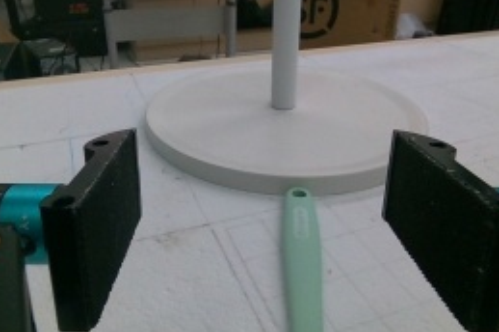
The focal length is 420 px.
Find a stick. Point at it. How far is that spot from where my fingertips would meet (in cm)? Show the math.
Where the fingertips would meet: pixel (259, 166), depth ~ 11.4 cm
Stick: pixel (307, 276), depth ~ 17.7 cm
Ahead = object depth - fingertip depth = 17.7 - 11.4 = 6.3 cm
Right of the fingertips ~ 2.6 cm
Down from the fingertips ~ 5.1 cm
Total distance = sqrt(ahead**2 + right**2 + down**2) = sqrt(6.3**2 + 2.6**2 + 5.1**2) = 8.5 cm
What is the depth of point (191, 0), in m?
2.57
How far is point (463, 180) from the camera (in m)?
0.08
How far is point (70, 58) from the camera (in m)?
1.66
